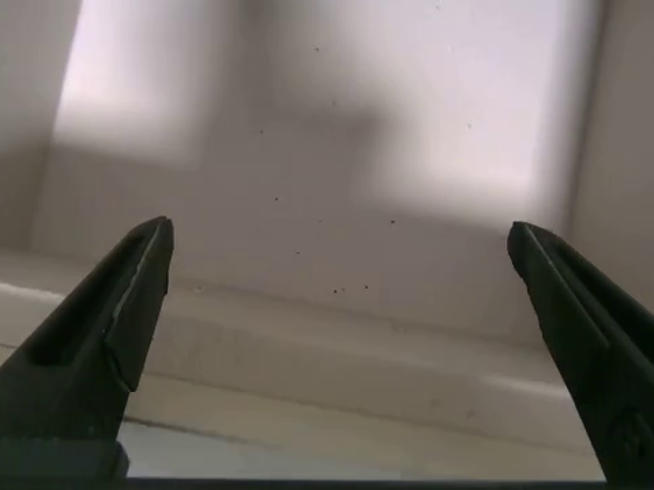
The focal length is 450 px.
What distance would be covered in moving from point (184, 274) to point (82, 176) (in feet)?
0.284

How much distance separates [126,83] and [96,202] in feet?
0.244

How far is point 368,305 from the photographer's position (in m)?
0.282

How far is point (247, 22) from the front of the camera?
0.263m

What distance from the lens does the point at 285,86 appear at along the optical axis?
0.889 feet

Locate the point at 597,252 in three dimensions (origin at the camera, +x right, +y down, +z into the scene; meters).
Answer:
(0.150, 0.004, 0.252)

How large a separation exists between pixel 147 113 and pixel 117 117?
18 millimetres

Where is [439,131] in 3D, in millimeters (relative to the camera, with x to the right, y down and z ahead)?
(70, -71, 279)

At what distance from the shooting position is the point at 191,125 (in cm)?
27.1

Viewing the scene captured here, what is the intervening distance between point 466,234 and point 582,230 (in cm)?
6.5

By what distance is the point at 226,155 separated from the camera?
27.4 cm

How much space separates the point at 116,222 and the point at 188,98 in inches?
3.48

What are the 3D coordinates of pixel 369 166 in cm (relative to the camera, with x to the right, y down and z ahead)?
(2.7, -4.9, 27.9)

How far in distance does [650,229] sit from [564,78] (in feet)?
0.362

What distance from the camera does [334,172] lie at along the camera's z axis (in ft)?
0.911

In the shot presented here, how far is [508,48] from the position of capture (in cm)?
27.5

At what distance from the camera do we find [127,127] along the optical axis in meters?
0.267

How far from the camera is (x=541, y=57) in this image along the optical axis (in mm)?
276
